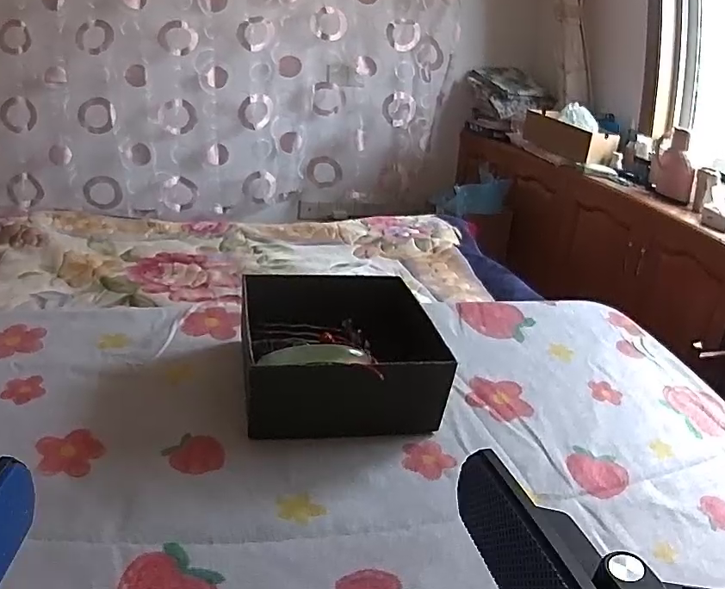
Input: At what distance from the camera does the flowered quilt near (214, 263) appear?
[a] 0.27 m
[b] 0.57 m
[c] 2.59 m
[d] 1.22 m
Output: d
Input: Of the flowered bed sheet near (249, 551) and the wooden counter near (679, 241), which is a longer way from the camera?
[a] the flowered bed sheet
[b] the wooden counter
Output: b
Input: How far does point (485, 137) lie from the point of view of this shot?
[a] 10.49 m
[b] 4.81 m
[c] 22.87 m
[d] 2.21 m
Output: d
